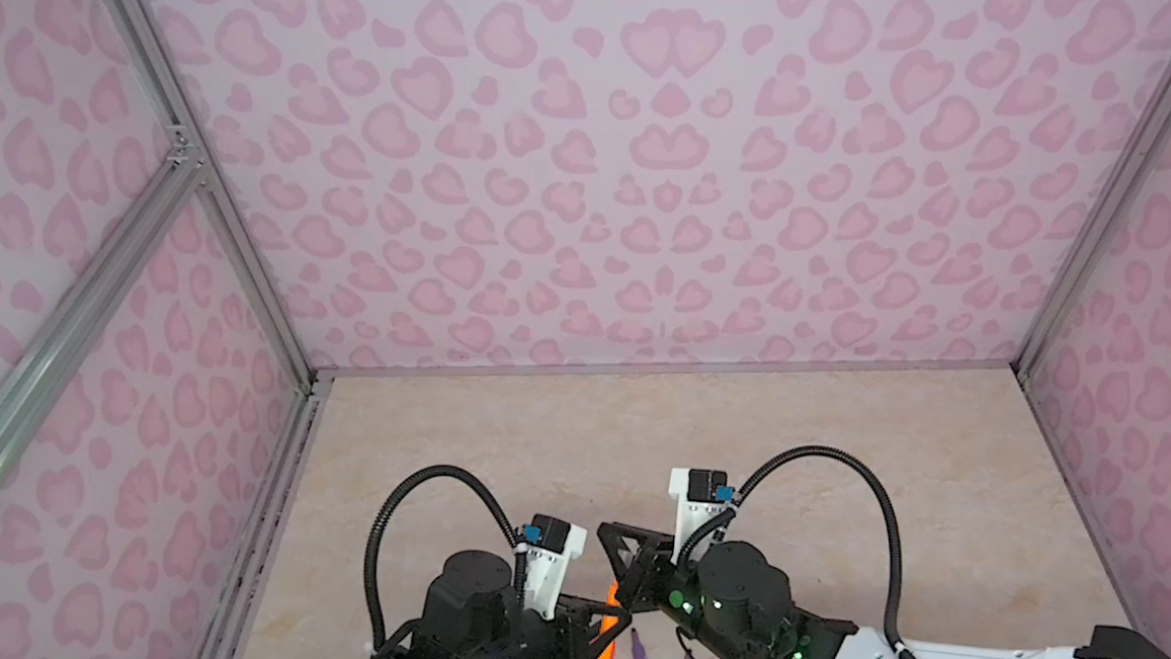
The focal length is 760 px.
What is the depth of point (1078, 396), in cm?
114.8
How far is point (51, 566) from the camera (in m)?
0.745
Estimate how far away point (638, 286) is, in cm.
115.1
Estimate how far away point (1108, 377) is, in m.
1.080
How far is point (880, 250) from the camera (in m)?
1.104
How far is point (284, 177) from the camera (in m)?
1.002
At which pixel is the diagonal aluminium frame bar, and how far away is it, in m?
(174, 176), 0.894 m
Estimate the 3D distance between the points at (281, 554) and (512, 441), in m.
0.352
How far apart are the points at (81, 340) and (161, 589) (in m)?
0.338
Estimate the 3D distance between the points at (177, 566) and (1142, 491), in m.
1.259
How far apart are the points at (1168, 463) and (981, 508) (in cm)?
22.7
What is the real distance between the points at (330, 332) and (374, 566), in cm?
71.8
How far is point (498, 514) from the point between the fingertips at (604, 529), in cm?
13.5
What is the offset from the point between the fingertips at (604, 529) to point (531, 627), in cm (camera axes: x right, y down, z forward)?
-6.3, 7.6, -9.7
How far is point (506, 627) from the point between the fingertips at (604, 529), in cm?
15.7
